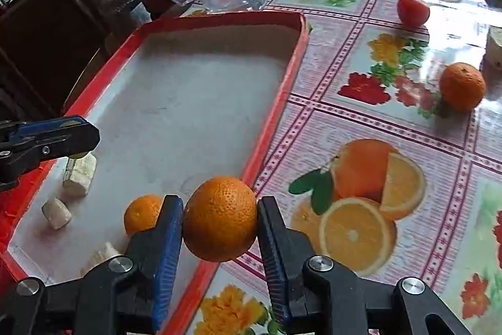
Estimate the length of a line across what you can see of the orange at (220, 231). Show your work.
Actual size ≈ 3.4 cm
Edge pixels: (220, 176), (220, 262)
Size in pixels = 262 - 176 = 86 px
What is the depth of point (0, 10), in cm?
95.8
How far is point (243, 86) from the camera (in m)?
0.27
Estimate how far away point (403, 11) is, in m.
0.24
